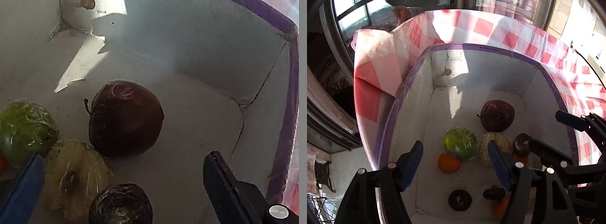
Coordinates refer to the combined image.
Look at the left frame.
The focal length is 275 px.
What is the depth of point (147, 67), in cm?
29.3
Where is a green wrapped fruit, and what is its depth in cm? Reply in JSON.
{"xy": [26, 132], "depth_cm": 20.7}
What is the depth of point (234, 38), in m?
0.219
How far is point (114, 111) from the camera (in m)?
0.201
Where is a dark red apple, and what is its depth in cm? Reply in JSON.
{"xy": [125, 118], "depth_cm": 19.8}
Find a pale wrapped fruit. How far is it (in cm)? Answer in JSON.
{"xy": [77, 177], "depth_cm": 19.5}
